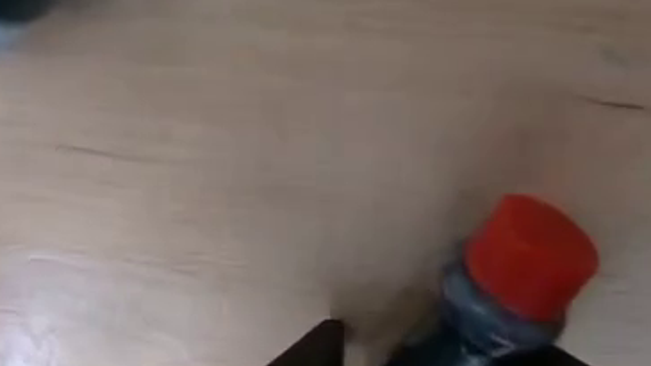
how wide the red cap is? roughly 1.6 centimeters
